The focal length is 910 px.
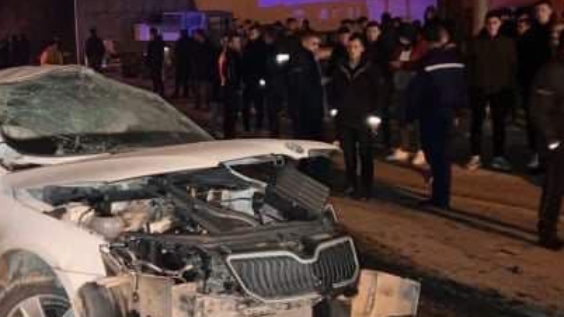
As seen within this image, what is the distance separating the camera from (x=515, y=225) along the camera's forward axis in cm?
833

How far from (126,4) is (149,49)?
40.9 ft

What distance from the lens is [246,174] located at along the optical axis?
5.05m

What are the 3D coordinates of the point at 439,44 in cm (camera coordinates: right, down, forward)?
(150, -109, 891)

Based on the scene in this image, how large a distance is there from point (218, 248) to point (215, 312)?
0.28 metres

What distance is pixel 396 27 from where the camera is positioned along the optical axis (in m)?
15.0

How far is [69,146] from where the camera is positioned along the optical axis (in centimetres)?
500

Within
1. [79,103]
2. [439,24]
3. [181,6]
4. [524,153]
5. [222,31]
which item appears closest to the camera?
[79,103]

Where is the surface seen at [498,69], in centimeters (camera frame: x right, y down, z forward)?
(242, -99, 1047)

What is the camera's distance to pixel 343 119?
9.47 metres

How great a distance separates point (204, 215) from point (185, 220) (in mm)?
112

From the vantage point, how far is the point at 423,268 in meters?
6.89

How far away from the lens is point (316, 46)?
11.9m

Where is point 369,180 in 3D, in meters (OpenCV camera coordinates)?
(0.91, 0.23, 9.56)

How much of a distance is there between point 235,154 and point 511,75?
653 centimetres

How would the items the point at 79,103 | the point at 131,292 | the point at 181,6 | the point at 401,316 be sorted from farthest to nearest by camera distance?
1. the point at 181,6
2. the point at 79,103
3. the point at 401,316
4. the point at 131,292

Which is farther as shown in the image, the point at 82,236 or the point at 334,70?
the point at 334,70

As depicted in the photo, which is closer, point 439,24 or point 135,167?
point 135,167

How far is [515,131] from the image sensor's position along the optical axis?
1405 cm

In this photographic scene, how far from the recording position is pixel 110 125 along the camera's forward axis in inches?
215

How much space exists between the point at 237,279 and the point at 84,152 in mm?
1491

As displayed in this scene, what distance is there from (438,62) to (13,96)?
15.5ft

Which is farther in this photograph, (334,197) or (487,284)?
(334,197)
